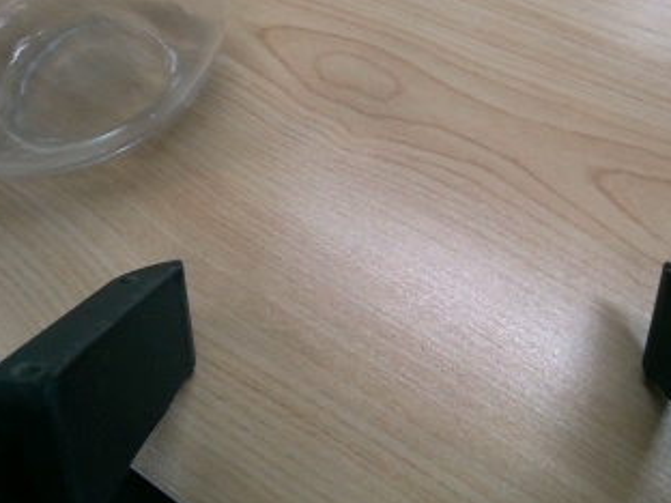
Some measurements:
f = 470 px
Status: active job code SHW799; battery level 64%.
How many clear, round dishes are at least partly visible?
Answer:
One.
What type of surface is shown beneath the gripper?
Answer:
A light wood-grain surface.
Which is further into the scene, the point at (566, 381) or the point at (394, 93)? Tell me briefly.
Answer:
I think the point at (394, 93).
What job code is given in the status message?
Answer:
The active job code is SHW799.
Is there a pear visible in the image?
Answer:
No, there is none.
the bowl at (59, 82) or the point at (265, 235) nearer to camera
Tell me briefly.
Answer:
It's the point at (265, 235).
